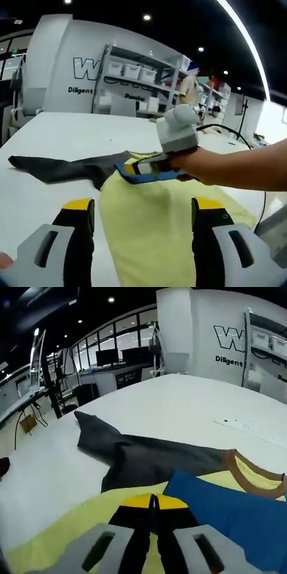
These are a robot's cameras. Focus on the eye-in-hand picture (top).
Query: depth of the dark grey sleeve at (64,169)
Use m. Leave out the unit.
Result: 0.257
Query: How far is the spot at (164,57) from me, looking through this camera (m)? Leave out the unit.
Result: 2.764
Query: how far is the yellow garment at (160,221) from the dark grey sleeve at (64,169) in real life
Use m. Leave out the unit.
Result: 0.242
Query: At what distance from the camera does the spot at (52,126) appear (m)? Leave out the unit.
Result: 0.540
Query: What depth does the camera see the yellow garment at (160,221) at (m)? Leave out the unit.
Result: 0.207
